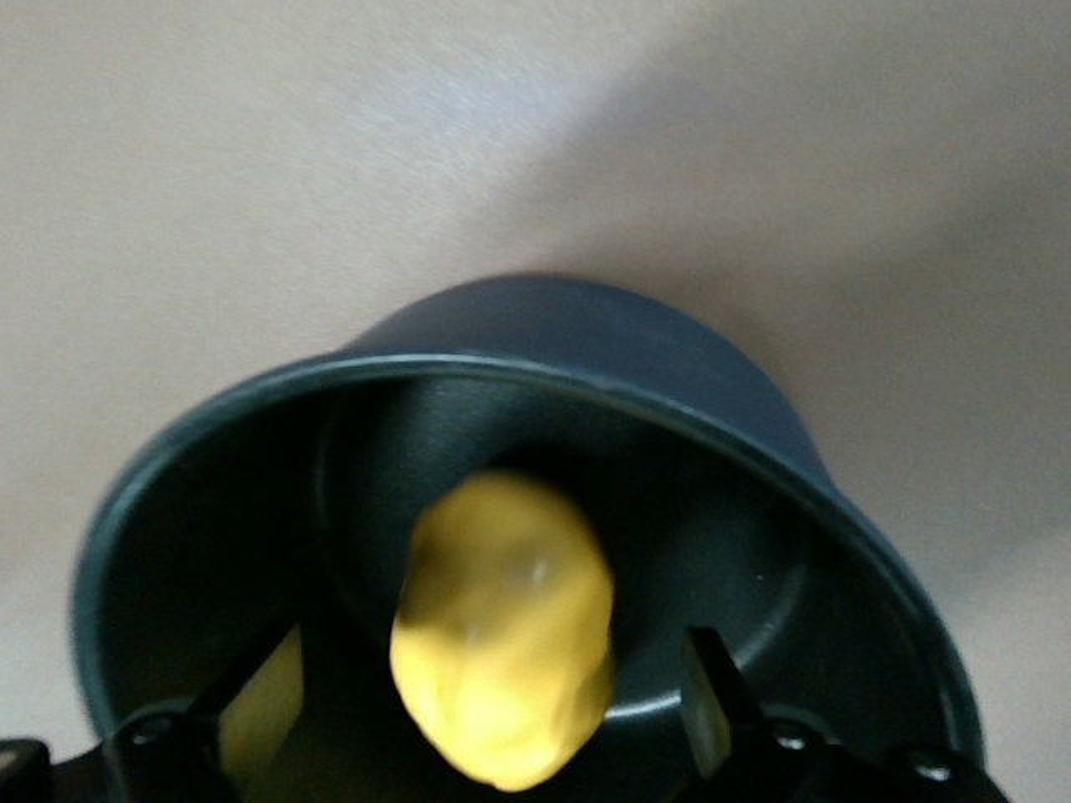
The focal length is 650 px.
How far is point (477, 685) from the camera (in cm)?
14.8
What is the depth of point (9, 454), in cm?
23.0
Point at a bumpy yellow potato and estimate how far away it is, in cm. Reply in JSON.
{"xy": [502, 648], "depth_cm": 14.9}
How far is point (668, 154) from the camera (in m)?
0.155
